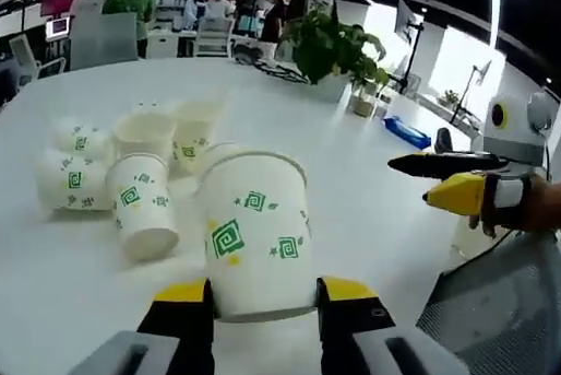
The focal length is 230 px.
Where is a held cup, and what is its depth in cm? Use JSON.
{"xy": [254, 235], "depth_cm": 9.6}
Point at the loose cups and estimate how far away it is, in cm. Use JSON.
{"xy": [120, 172], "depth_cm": 19.0}
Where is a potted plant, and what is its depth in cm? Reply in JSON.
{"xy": [336, 49], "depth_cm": 60.5}
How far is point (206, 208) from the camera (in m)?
0.110
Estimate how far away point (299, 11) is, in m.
1.329
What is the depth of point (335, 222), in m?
0.284
